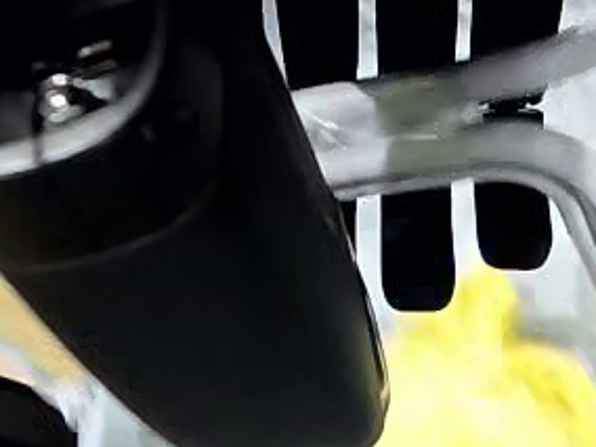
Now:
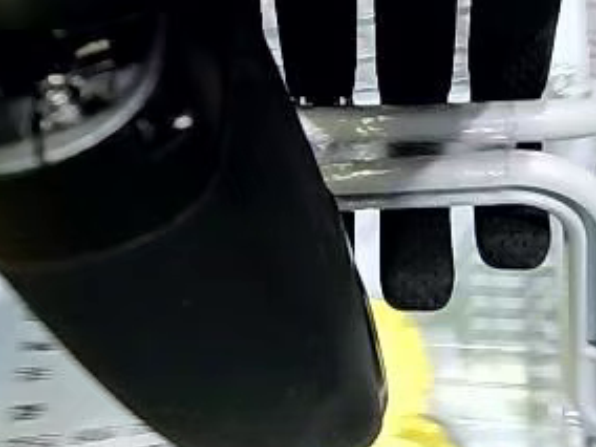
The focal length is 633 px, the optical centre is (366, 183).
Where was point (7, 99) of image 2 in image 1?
on the gripper
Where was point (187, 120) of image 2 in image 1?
on the gripper
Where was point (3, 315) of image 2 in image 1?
hidden
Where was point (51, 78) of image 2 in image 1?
on the gripper
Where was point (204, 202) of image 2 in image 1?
on the gripper
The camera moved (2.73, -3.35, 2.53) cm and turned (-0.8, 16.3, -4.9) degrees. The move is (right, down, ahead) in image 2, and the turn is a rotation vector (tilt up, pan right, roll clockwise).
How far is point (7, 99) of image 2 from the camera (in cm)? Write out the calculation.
Same point in image 1: it moves with the camera, so can't triangulate
Depth by eye ≈ 5.8 cm
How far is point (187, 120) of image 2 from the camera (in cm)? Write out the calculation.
Same point in image 1: it moves with the camera, so can't triangulate
Depth by eye ≈ 5.8 cm
